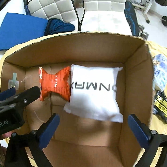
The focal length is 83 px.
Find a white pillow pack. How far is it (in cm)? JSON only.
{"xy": [95, 92], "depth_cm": 14.0}
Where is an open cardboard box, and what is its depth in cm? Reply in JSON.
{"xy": [135, 74], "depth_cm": 13.5}
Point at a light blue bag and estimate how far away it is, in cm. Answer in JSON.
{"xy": [162, 70], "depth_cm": 16.0}
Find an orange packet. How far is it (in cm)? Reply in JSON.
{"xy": [54, 83], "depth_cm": 16.4}
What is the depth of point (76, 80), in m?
0.146
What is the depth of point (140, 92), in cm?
12.0
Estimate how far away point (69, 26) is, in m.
0.502
